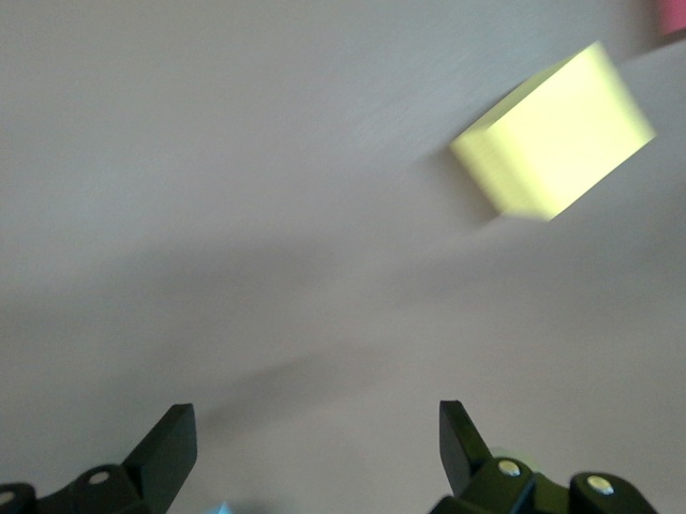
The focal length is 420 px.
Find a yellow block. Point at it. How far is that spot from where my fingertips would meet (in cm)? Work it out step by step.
Where the fingertips would meet: pixel (318, 409), depth ≈ 16.4 cm
Yellow block: pixel (570, 123), depth ≈ 21.4 cm
Ahead = object depth − fingertip depth = 21.4 − 16.4 = 5.0 cm
Right of the fingertips ≈ 12.8 cm
Down from the fingertips ≈ -13.0 cm
Distance = √(ahead² + right² + down²) = √(5.0² + 12.8² + (-13.0)²) = 18.9 cm
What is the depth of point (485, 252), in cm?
28.1
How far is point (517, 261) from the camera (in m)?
0.28
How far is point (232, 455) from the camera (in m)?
0.29
